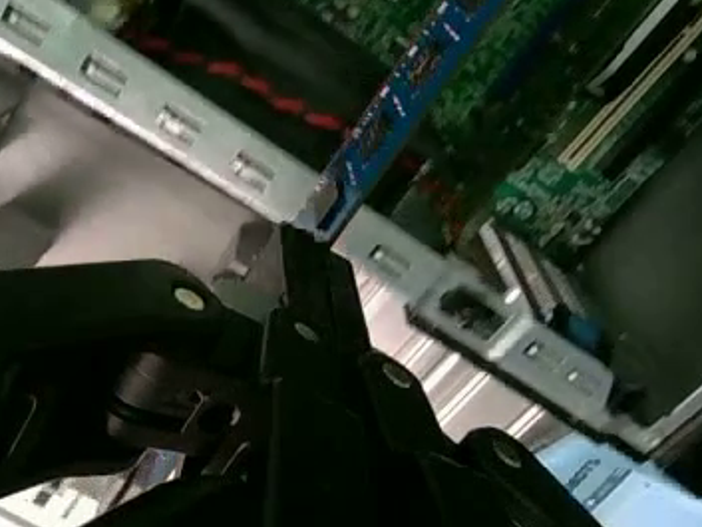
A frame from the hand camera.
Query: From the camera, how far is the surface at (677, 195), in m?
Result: 0.349 m
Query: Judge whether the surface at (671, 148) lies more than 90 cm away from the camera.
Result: No
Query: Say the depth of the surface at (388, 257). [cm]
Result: 21.6 cm
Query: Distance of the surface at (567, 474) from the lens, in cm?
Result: 41.4 cm
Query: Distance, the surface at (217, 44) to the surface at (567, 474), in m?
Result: 0.305 m
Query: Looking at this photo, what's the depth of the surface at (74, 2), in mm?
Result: 245 mm
